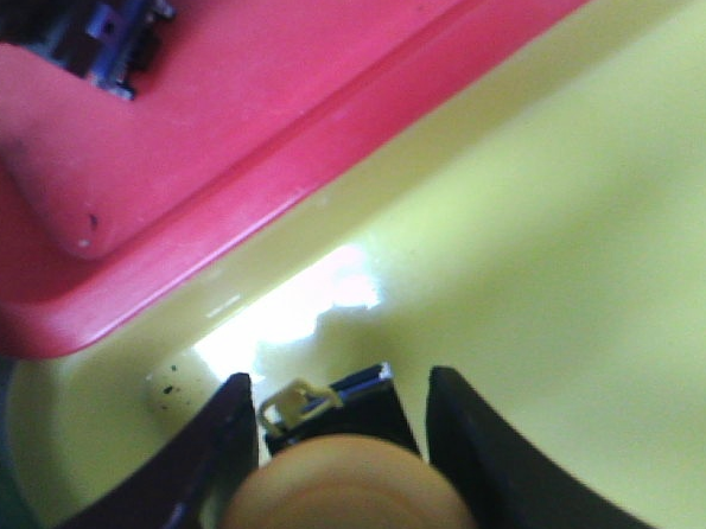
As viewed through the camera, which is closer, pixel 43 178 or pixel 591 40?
pixel 591 40

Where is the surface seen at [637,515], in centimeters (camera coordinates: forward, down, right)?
(16.1, 6.7, 7.6)

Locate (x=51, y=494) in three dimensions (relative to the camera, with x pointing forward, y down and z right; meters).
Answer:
(0.134, 0.053, -0.069)

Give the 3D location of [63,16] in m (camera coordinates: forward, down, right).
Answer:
(0.132, -0.056, -0.066)

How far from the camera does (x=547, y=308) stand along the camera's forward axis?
16.1cm

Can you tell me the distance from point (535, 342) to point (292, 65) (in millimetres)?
103

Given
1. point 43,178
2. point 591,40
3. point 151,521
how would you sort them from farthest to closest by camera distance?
point 43,178 > point 591,40 > point 151,521

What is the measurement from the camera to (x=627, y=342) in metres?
0.159

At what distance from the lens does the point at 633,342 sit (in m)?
0.159

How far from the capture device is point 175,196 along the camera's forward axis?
0.170 metres

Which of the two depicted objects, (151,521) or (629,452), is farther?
(629,452)

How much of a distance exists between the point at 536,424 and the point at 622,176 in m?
0.070

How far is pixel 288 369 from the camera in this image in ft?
0.555

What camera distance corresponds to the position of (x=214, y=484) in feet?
0.259

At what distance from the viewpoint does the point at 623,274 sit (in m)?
0.159

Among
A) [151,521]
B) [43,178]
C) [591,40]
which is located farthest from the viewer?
[43,178]

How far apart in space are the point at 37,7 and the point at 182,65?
4.8 centimetres

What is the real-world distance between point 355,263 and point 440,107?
5.1 centimetres

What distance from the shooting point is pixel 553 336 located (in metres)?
0.161

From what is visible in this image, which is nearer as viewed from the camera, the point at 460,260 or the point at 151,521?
the point at 151,521

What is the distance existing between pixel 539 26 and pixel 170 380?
135 mm

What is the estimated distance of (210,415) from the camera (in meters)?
0.094

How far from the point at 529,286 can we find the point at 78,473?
0.410 ft
